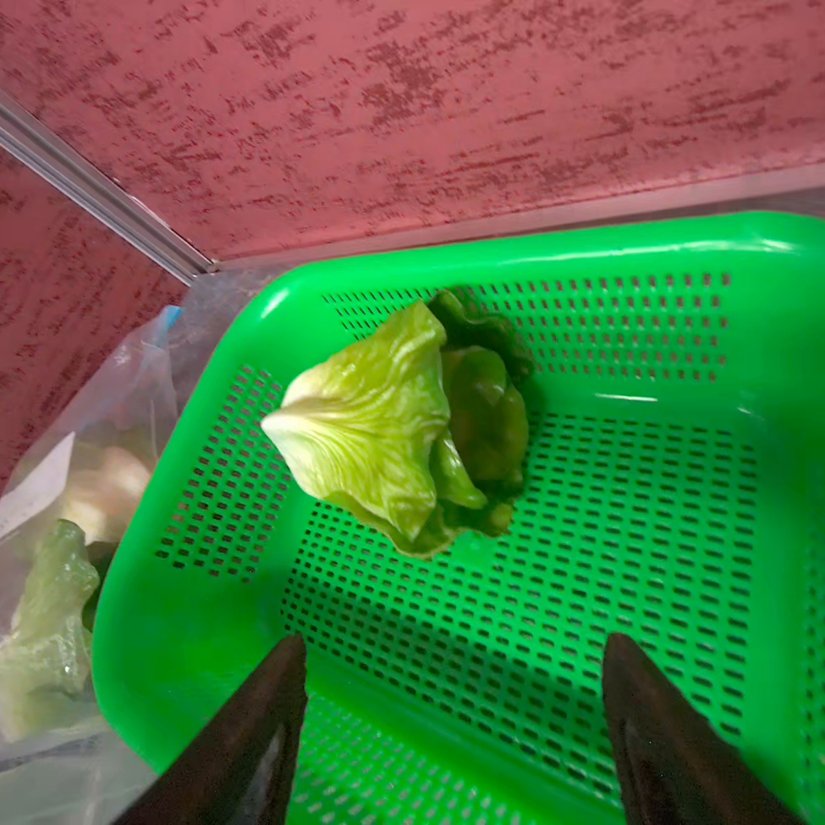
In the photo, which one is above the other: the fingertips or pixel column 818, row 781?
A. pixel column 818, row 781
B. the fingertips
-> B
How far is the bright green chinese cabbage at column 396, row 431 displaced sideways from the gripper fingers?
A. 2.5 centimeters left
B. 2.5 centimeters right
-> A
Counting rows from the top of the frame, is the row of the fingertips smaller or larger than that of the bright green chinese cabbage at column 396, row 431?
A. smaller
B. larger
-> B
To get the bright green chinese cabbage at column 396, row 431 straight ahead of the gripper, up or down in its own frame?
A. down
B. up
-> A
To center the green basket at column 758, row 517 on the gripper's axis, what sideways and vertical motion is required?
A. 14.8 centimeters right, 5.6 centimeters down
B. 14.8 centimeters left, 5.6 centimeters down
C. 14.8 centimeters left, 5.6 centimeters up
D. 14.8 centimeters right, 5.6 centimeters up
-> A
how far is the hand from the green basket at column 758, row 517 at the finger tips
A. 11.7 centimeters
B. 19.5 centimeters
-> B
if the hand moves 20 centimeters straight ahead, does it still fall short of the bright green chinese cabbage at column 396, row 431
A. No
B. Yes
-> A
